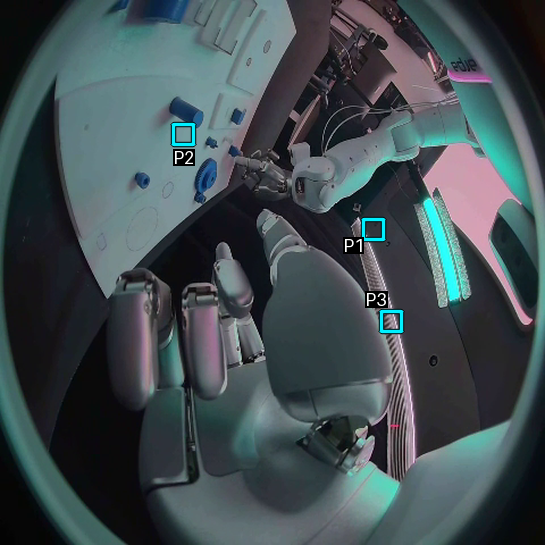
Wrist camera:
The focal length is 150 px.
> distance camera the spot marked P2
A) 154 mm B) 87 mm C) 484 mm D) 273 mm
A) 154 mm
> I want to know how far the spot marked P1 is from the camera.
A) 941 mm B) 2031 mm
B) 2031 mm
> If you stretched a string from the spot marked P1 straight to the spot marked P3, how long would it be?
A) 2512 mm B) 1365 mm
B) 1365 mm
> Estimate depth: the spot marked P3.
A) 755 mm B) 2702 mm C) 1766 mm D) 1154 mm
D) 1154 mm
